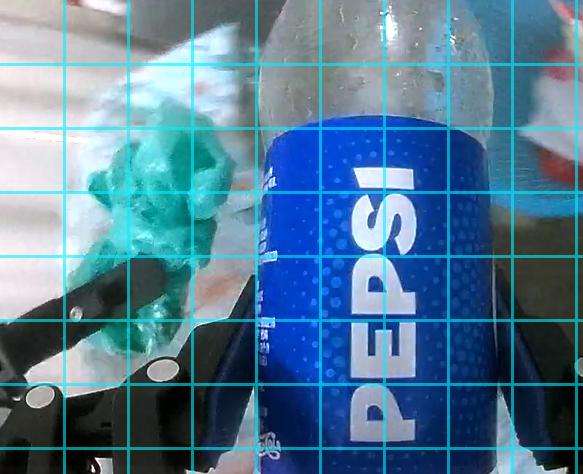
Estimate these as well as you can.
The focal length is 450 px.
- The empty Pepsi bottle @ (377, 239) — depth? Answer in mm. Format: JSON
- {"value_mm": 91}
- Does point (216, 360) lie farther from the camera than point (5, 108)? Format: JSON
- {"value": false}
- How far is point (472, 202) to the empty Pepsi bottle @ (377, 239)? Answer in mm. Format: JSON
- {"value_mm": 25}
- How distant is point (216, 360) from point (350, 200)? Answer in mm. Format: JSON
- {"value_mm": 45}
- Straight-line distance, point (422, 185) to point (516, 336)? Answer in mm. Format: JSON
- {"value_mm": 40}
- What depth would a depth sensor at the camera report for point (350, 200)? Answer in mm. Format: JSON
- {"value_mm": 94}
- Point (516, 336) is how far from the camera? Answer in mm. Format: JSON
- {"value_mm": 88}
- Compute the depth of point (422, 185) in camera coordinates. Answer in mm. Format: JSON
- {"value_mm": 92}
